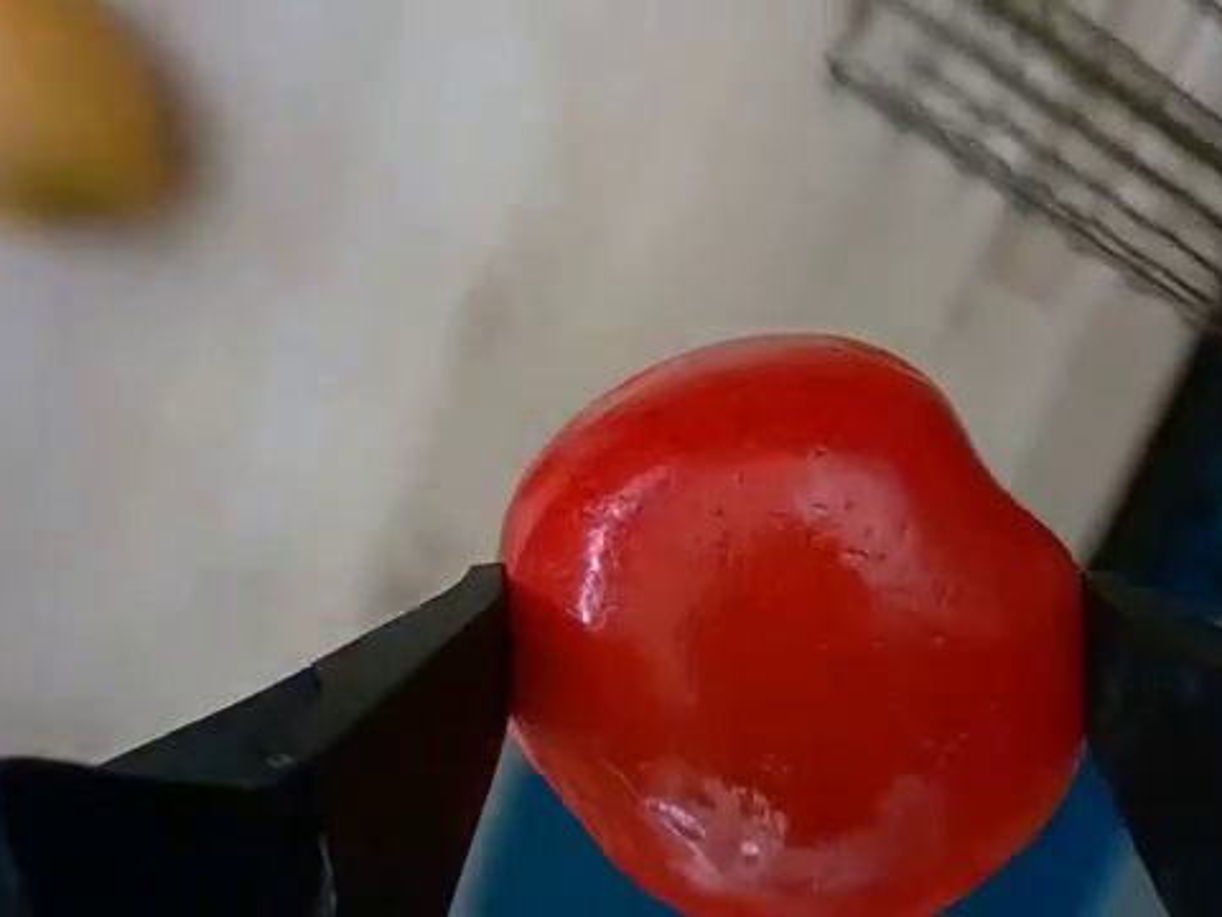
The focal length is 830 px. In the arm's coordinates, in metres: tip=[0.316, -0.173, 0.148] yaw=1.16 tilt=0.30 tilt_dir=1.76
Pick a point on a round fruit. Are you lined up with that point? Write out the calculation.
Round fruit: pixel (793, 620)
Spot straight below the gripper: (767, 610)
Error right in the picture ~ -0.004 m
Error up in the picture ~ 0.006 m
Picture right, in the arm's axes = (cos(yaw), sin(yaw)) = (cos(1.16), sin(1.16)) = (0.399, 0.917)
Picture up, in the arm's axes = (-sin(yaw), cos(yaw)) = (-0.917, 0.399)
Move = error right * picture right + error up * picture up = -0.004 * (0.399, 0.917) + 0.006 * (-0.917, 0.399) = (-0.007, -0.001) m
Target = tip + move = (0.316, -0.173) + (-0.007, -0.001) = (0.309, -0.174) m
Length of the move = sqrt((-0.007)**2 + (-0.001)**2) = 0.007 m
Lined up (within 0.02 m)? 0.007 < 0.02, so yes
